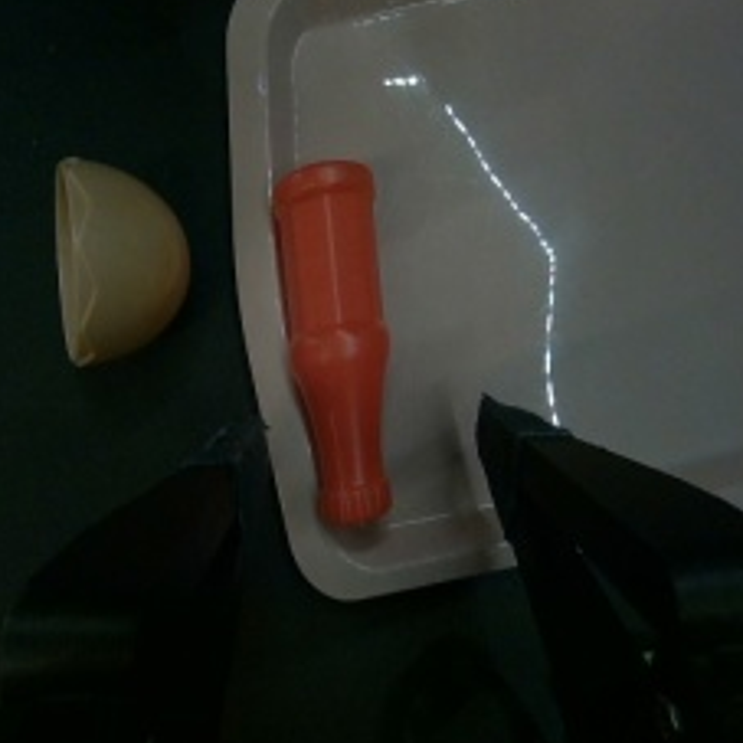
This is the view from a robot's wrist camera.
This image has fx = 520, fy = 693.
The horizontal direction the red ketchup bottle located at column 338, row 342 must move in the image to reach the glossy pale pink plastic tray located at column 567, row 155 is right.
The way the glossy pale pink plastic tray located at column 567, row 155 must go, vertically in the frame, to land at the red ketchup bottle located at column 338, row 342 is down.
